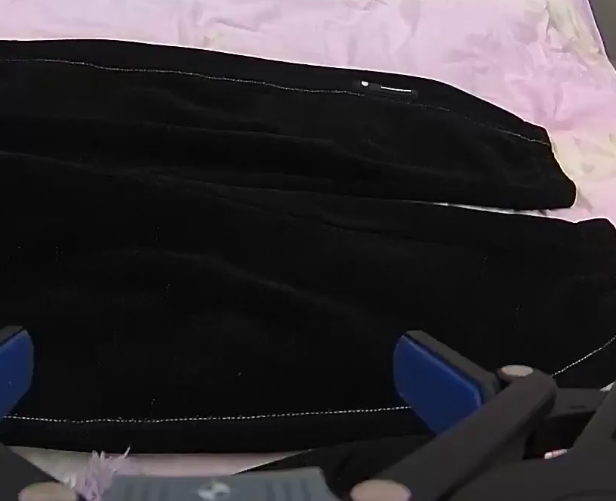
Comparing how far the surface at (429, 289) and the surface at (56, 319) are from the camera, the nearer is the surface at (56, 319).
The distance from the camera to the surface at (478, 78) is 634 millimetres.
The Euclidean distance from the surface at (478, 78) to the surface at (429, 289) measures 353 millimetres.
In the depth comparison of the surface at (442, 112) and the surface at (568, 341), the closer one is the surface at (568, 341).
